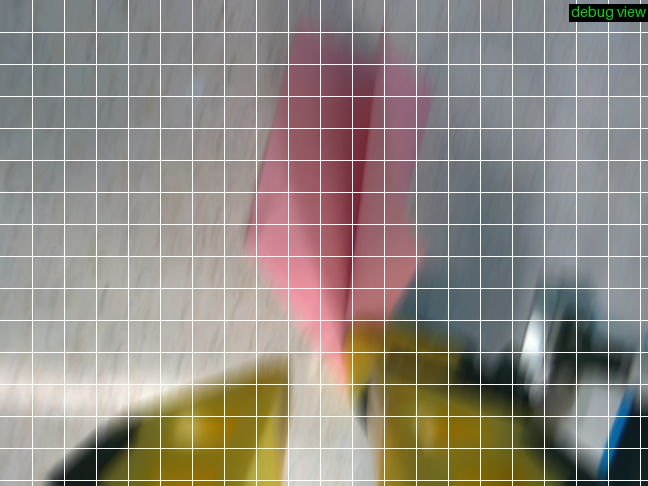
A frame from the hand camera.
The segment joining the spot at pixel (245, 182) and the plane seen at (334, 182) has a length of five centimetres.
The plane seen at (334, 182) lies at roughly twenty-one centimetres from the camera.
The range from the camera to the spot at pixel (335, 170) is twenty-one centimetres.
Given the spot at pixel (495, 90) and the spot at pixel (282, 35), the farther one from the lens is the spot at pixel (495, 90).
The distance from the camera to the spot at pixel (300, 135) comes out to twenty centimetres.
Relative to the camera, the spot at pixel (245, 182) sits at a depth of nineteen centimetres.
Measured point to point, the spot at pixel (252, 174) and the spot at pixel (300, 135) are three centimetres apart.
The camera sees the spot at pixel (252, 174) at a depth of nineteen centimetres.
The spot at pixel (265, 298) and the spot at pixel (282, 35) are thirteen centimetres apart.
